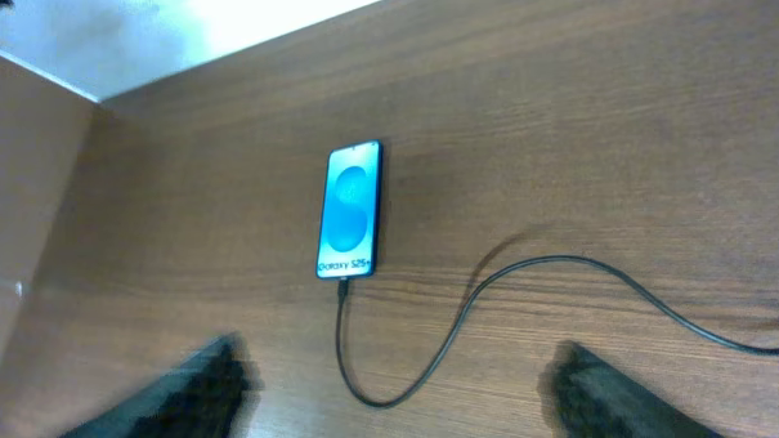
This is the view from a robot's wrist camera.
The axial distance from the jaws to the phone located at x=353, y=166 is 39 cm.
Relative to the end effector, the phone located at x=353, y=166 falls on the left.
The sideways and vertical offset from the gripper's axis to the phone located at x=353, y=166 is 6 cm to the left and 9 cm down.
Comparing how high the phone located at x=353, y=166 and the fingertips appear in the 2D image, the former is higher.
